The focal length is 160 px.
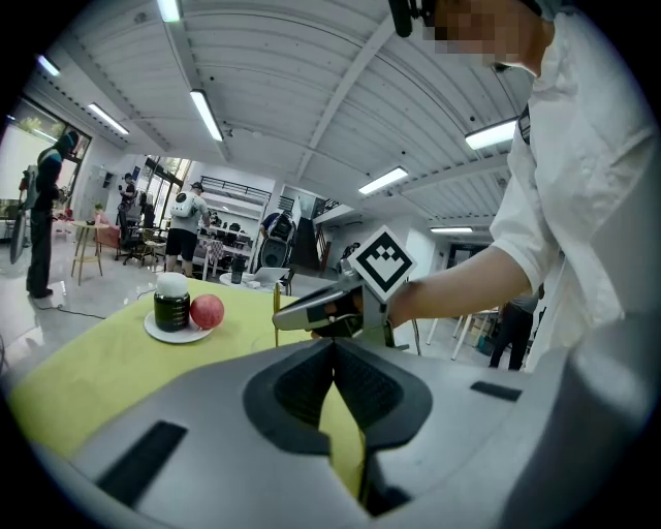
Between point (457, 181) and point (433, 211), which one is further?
point (433, 211)

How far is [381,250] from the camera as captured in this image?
0.174 meters

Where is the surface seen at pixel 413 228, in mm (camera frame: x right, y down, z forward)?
(2117, -877, 3616)

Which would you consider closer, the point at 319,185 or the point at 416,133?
the point at 416,133

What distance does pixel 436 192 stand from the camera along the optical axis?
95.49 inches

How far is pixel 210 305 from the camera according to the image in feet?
0.853

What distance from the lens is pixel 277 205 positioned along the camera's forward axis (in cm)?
328.2

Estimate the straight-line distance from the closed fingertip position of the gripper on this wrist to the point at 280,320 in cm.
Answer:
10.7

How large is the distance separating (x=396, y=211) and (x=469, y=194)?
1889 millimetres

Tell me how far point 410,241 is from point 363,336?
4.031 m

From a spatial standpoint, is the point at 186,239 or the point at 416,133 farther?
the point at 186,239

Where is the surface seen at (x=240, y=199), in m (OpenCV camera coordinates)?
(-2.045, -1.454, 3.132)

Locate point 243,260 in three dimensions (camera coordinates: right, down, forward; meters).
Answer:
(-0.573, -0.017, 0.955)

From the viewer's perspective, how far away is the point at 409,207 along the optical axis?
11.008 ft

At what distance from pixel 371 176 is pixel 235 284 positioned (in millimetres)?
2799

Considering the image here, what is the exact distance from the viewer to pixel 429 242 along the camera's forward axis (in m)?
3.797

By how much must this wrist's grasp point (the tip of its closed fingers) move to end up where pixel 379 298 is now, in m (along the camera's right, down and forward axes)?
(0.047, -0.015, 0.056)

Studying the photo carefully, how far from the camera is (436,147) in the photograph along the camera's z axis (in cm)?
146.9

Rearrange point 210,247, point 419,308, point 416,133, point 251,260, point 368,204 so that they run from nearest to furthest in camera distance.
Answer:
point 419,308, point 416,133, point 210,247, point 251,260, point 368,204

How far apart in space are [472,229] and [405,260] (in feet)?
13.036

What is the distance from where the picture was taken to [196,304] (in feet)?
0.813

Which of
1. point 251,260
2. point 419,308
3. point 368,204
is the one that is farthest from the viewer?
point 368,204

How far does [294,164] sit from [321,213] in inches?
76.31

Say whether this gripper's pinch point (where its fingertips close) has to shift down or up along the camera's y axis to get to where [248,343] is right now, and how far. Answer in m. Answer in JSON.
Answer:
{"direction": "down", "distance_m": 0.113}

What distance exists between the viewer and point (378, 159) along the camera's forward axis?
2111 mm

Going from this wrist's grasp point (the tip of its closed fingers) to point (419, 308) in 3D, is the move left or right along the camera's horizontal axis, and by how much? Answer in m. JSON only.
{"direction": "right", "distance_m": 0.119}

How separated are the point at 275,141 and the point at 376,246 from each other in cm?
300.4
